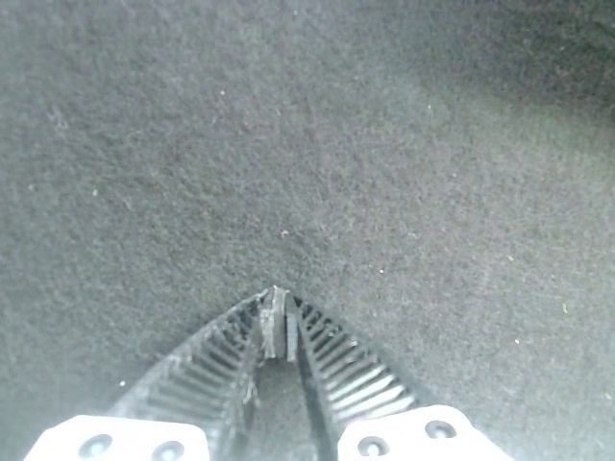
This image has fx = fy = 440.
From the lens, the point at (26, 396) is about thirteen centimetres away.
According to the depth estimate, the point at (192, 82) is twelve centimetres from the camera.
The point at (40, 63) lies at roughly twelve centimetres from the camera.
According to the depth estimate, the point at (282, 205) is thirteen centimetres from the camera.
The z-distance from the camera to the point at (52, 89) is twelve centimetres.
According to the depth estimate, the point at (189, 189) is thirteen centimetres from the camera.
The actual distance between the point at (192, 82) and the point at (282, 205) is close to four centimetres.
